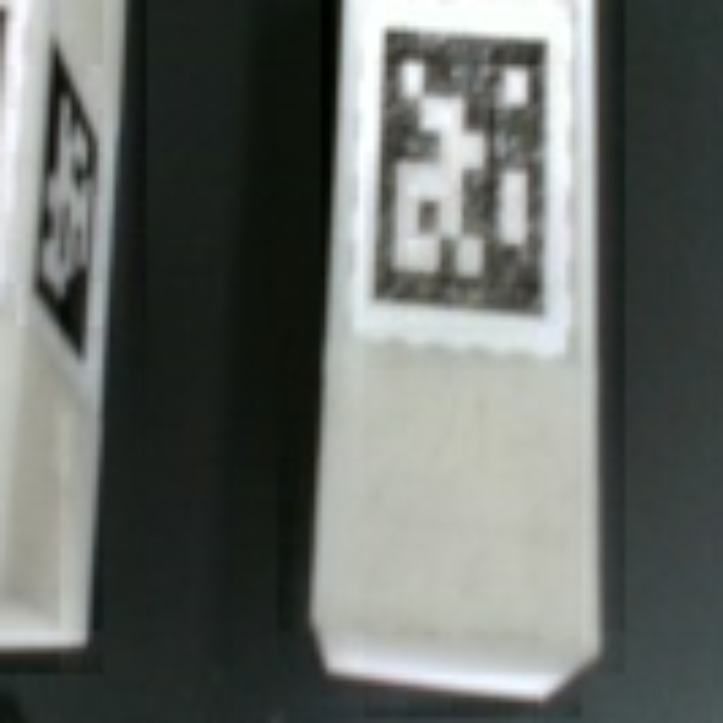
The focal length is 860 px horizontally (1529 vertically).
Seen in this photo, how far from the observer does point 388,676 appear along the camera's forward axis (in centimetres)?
11.8

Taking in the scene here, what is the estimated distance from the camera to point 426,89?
102 mm

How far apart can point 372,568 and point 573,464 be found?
0.02 metres

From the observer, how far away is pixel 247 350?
129mm

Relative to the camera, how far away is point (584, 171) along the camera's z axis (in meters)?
0.10

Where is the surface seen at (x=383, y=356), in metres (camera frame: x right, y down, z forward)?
(0.002, 0.000, 0.096)

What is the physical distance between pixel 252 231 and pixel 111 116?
0.02 metres

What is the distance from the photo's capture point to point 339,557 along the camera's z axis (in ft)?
0.30

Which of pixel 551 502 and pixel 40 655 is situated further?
pixel 40 655

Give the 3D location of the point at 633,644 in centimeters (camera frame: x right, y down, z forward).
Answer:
(3.8, 2.2, 12.2)

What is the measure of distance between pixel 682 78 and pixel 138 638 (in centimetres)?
9.5

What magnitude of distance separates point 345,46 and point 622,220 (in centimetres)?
5.1

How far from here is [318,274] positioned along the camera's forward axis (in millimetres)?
131

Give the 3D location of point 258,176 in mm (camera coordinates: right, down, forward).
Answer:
(-16, -16, 133)

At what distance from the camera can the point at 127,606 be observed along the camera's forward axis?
4.83 inches

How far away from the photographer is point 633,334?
128mm

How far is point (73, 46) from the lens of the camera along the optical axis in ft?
0.38

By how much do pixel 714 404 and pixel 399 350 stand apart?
0.184ft

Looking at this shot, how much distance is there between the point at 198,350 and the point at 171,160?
0.060 ft

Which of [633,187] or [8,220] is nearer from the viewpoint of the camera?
[8,220]

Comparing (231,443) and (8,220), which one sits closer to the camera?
(8,220)
